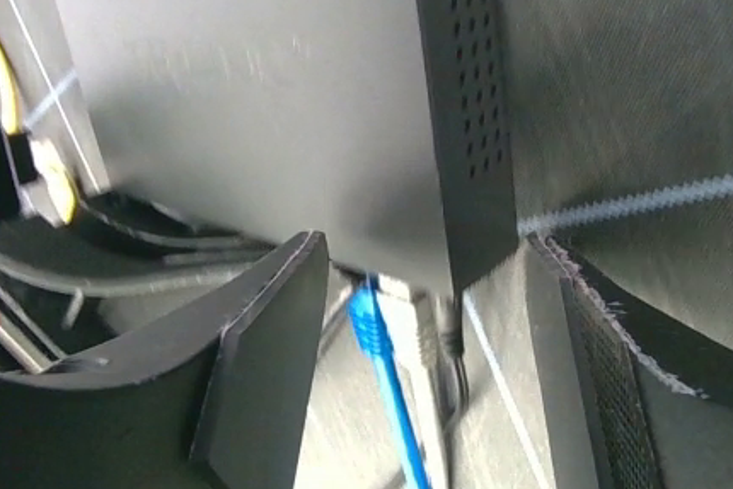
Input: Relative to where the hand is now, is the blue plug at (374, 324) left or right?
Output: Left.
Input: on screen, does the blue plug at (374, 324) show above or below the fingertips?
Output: Below.
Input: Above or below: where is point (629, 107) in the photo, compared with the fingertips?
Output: Above.
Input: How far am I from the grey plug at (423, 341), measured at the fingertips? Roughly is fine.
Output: 3 centimeters.
